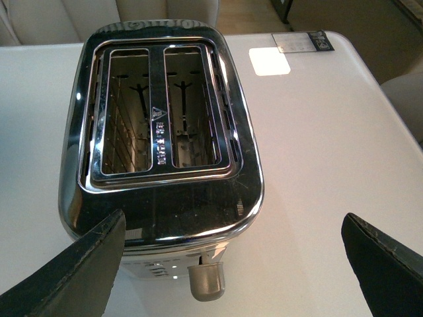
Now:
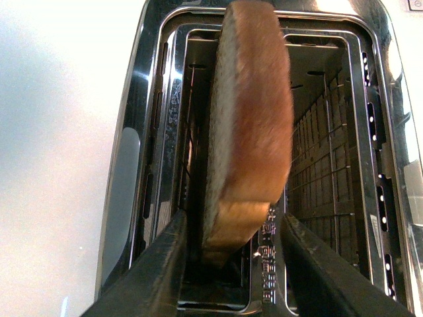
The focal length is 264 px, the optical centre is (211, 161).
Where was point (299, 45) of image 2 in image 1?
[176, 53]
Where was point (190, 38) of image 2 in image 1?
[112, 56]
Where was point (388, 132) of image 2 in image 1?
[225, 85]
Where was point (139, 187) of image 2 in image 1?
[86, 123]
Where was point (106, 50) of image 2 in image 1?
[62, 98]
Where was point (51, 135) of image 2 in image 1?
[18, 163]
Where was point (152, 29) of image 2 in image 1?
[89, 53]
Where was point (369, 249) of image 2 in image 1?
[219, 138]
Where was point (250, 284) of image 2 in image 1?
[151, 157]
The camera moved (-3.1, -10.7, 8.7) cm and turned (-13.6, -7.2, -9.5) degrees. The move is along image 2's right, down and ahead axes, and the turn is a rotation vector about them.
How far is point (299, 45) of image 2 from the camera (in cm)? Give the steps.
Same point in image 1: (176, 53)
Lens distortion: small
With the camera's turn undone = (176, 53) rotated by (13.6, 7.2, 9.5) degrees = (233, -31)
Parallax in y = -31 − 45 = -76 px
Pixels from centre = -31 − 161 = -192 px
Depth = (focal length × move down − pixels from centre × move ahead) / parallax = (264 × (-10.7) − (-192) × 8.7) / (-76) = (-2824.8 − (-1670.4)) / (-76) = -1154.4 / (-76) = 15.2 cm
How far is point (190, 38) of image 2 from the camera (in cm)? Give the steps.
Same point in image 1: (112, 56)
Lens distortion: small
With the camera's turn undone = (112, 56) rotated by (13.6, 7.2, 9.5) degrees = (163, -34)
Parallax in y = -34 − 38 = -72 px
Pixels from centre = -34 − 161 = -195 px
Depth = (focal length × move down − pixels from centre × move ahead) / parallax = (264 × (-10.7) − (-195) × 8.7) / (-72) = (-2824.8 − (-1696.5)) / (-72) = -1128.3 / (-72) = 15.7 cm
